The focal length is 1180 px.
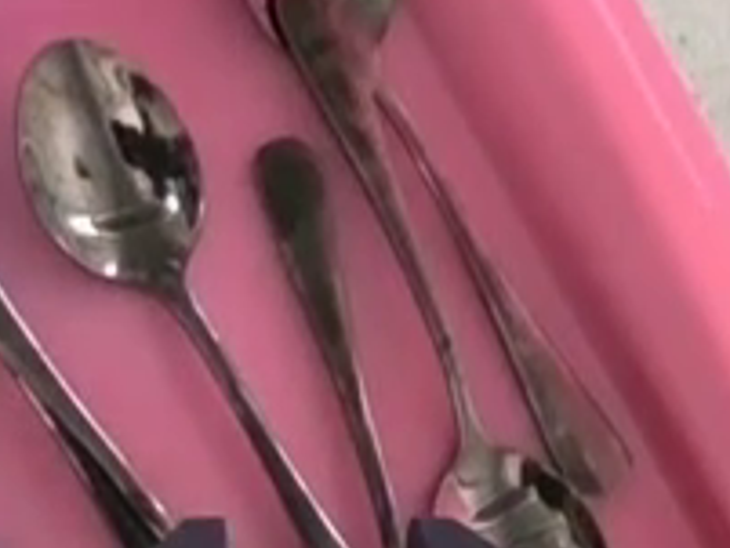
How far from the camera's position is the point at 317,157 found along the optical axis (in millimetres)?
280

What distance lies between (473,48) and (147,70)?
7.5cm

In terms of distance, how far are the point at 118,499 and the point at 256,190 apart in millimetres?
78

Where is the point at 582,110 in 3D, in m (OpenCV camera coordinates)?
(0.045, -0.034, 0.262)

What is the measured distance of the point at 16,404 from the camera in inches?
9.74

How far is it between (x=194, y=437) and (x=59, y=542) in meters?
0.04

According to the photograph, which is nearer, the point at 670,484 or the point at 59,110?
the point at 59,110

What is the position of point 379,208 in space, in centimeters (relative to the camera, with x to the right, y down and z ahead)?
(0.3, -1.5, 28.0)

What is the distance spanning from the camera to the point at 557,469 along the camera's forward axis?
27.6 centimetres

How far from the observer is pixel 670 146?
0.25 m

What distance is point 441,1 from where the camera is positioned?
282mm

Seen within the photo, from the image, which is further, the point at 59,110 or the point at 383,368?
the point at 383,368

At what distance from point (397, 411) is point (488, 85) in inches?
3.05

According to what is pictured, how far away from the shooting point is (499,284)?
283 mm

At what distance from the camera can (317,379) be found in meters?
0.27

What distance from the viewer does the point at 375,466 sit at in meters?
0.26

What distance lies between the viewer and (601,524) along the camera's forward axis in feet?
0.91

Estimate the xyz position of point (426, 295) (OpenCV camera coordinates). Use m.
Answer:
(0.013, 0.006, 0.277)

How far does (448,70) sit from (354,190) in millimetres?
36

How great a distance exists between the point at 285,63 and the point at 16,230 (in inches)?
2.95
